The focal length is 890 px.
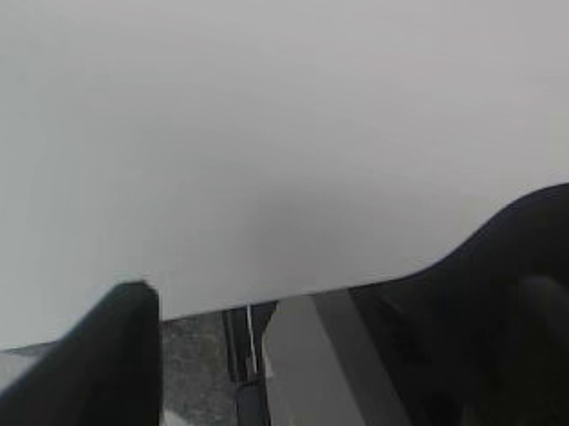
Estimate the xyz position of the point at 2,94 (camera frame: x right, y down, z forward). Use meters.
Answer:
(-0.094, -0.040, 0.298)

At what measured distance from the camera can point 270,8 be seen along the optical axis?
300 mm

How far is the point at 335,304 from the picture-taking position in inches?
34.25

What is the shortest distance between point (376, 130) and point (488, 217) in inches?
2.10

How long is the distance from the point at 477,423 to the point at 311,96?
470 mm

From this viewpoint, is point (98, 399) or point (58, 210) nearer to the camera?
point (98, 399)

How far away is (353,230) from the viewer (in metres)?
0.322

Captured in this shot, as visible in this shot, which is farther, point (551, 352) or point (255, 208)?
point (255, 208)

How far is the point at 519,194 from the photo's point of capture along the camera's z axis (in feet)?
1.067

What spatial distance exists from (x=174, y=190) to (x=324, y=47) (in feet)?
0.237

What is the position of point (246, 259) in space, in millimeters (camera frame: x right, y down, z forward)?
(-13, 16, 320)

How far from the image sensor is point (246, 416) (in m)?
0.963

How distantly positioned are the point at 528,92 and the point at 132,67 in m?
0.141

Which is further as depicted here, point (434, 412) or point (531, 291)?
point (434, 412)

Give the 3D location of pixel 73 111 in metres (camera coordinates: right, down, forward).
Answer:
(-0.071, -0.035, 0.301)

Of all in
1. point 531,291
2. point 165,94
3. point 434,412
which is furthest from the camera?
point 434,412

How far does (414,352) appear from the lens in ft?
2.578

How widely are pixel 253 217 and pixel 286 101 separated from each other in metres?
0.043

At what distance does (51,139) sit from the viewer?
0.993ft

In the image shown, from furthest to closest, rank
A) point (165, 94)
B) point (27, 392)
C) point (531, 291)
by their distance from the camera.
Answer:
point (165, 94), point (531, 291), point (27, 392)

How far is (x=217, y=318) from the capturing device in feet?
3.521

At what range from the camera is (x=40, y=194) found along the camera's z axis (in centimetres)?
30.7

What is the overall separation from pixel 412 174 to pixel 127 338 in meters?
0.226
